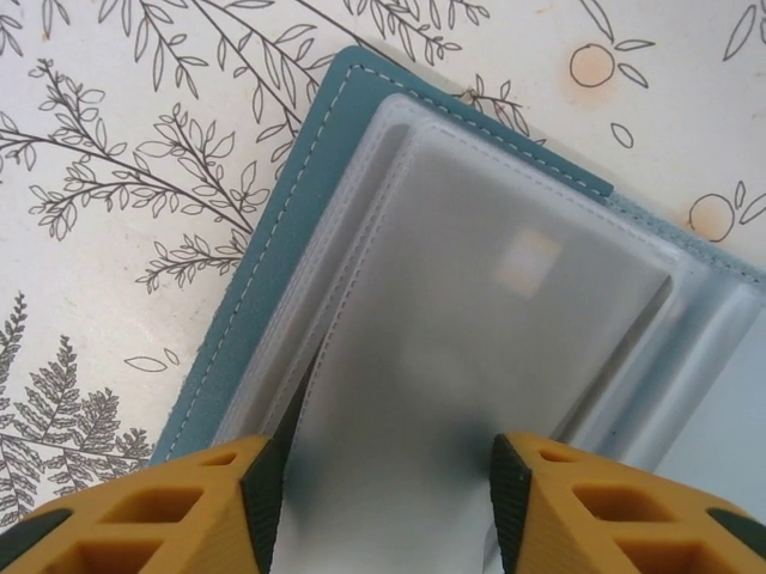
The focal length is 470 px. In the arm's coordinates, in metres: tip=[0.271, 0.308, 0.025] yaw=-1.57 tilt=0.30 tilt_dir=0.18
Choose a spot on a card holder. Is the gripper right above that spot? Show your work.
Card holder: at (275, 215)
Spot straight below the gripper: (387, 457)
Error right in the picture ≈ -0.022 m
Error up in the picture ≈ 0.047 m
Picture right, in the arm's axes = (cos(yaw), sin(yaw)) = (cos(-1.57), sin(-1.57)) = (0.001, -1.000)
Picture up, in the arm's axes = (-sin(yaw), cos(yaw)) = (1.000, 0.001)
Move = error right * picture right + error up * picture up = -0.022 * (0.001, -1.000) + 0.047 * (1.000, 0.001) = (0.047, 0.022) m
Goal = tip + move = (0.271, 0.308) + (0.047, 0.022) = (0.318, 0.330) m
Distance to move = sqrt(0.047^2 + 0.022^2) = 0.052 m
Lined up (within 0.02 m)? 0.052 >= 0.02, so no
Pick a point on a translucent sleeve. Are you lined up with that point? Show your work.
Translucent sleeve: at (503, 311)
Spot straight below the gripper: (387, 457)
Error right in the picture ≈ 0.021 m
Error up in the picture ≈ 0.030 m
Picture right, in the arm's axes = (cos(yaw), sin(yaw)) = (cos(-1.57), sin(-1.57)) = (0.001, -1.000)
Picture up, in the arm's axes = (-sin(yaw), cos(yaw)) = (1.000, 0.001)
Move = error right * picture right + error up * picture up = 0.021 * (0.001, -1.000) + 0.030 * (1.000, 0.001) = (0.030, -0.021) m
Goal = tip + move = (0.271, 0.308) + (0.030, -0.021) = (0.301, 0.287) m
Distance to move = sqrt(0.030^2 + (-0.021)^2) = 0.037 m
Lined up (within 0.02 m)? 0.037 >= 0.02, so no
